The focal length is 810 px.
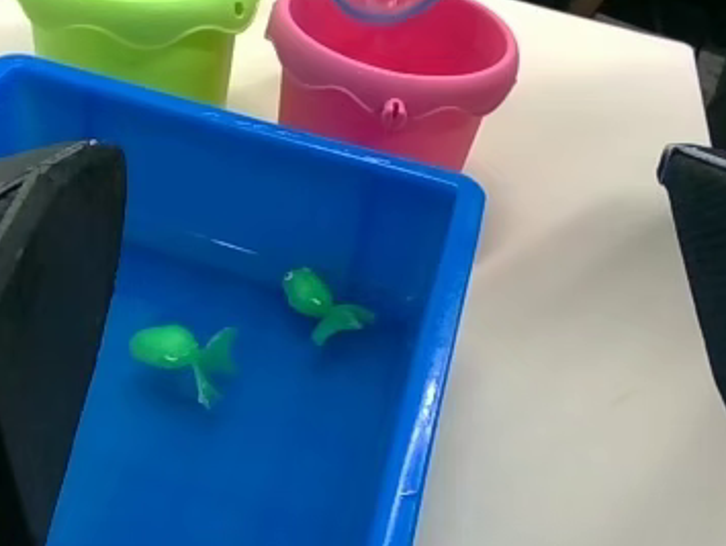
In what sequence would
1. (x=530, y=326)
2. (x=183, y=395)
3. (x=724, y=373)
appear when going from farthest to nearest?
(x=530, y=326) → (x=183, y=395) → (x=724, y=373)

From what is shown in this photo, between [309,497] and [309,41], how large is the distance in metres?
0.18

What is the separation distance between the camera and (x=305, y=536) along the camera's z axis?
0.25m

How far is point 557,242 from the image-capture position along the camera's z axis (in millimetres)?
407

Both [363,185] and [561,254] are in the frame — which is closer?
[363,185]

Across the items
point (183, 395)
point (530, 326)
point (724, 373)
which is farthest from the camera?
point (530, 326)

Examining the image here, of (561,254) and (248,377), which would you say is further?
(561,254)

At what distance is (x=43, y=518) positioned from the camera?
0.07m

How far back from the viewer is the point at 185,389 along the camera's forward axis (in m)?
0.28

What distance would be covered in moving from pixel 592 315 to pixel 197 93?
20.7cm

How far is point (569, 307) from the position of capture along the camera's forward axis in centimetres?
37.3

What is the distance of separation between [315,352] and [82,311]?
0.23 metres

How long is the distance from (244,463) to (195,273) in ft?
0.32

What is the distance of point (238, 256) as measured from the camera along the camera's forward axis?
330mm

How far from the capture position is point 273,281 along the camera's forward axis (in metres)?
0.33

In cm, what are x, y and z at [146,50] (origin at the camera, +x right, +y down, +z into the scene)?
(-9.3, -9.5, 33.4)

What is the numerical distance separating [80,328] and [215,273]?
0.26 meters

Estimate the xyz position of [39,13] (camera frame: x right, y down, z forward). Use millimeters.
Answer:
(-140, -112, 334)

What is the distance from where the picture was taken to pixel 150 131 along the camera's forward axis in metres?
0.31

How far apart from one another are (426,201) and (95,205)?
0.719 feet

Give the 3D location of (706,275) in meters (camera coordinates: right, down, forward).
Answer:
(0.038, 0.000, 0.090)

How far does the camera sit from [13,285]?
2.45 inches

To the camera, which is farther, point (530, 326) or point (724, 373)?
point (530, 326)
